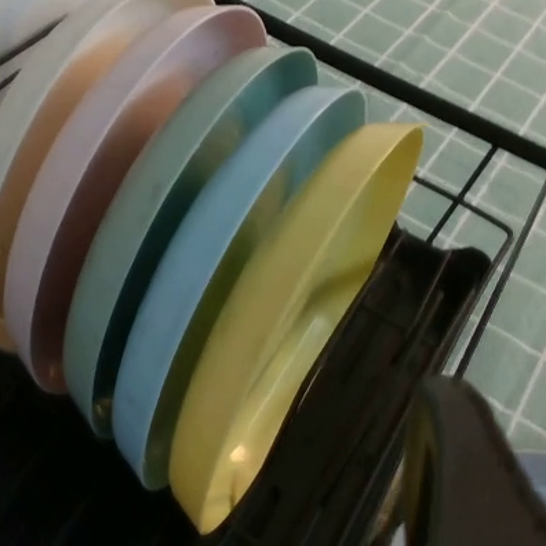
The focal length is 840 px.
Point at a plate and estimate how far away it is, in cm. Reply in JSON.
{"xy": [98, 145], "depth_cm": 29.6}
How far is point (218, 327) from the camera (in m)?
0.275
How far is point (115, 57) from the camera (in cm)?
32.6
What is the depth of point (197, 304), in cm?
27.3
